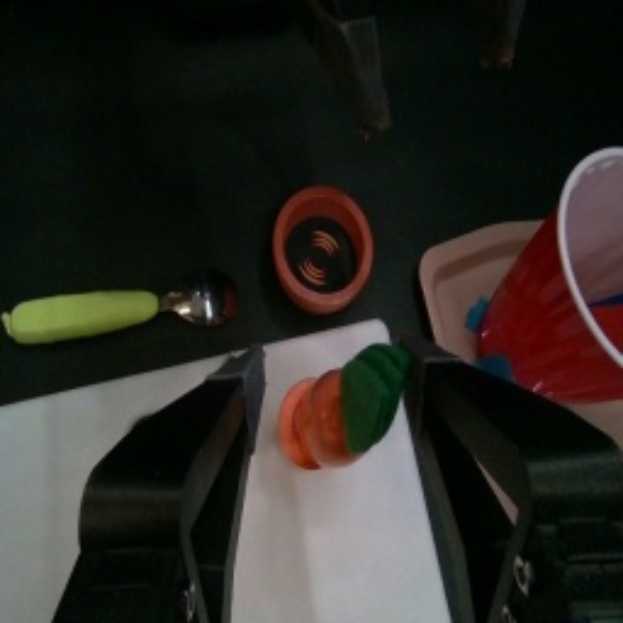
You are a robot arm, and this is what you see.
(1) Say the depth of the green-handled scoop at [108, 310].
Solution: 24.0 cm
(2) Say the depth of the small brown bowl at [324, 244].
Solution: 27.5 cm
(3) Say the depth of the point at [210, 227].
Solution: 28.0 cm
